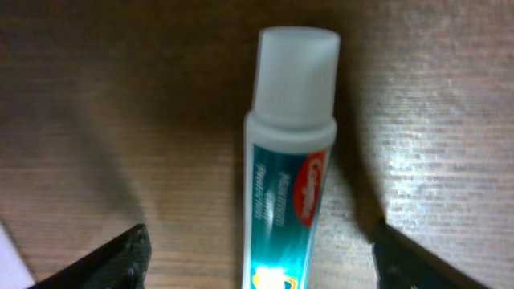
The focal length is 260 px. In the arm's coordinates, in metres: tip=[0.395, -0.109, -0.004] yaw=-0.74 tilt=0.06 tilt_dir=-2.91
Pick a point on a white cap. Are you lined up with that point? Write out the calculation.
White cap: at (299, 49)
Spot straight below the gripper: (254, 239)
Offset right in the picture ≈ 0.009 m
Offset up in the picture ≈ 0.067 m
Picture right, in the arm's axes = (cos(yaw), sin(yaw)) = (cos(-0.74), sin(-0.74)) = (0.738, -0.674)
Picture up, in the arm's axes = (-sin(yaw), cos(yaw)) = (0.674, 0.738)
Move = offset right × picture right + offset up × picture up = 0.009 × (0.738, -0.674) + 0.067 × (0.674, 0.738) = (0.052, 0.043) m
Goal = tip + move = (0.395, -0.109) + (0.052, 0.043) = (0.447, -0.066) m
Length of the move = √(0.052² + 0.043²) = 0.067 m
Lined up (within 0.02 m)? 0.067 ≥ 0.02, so no
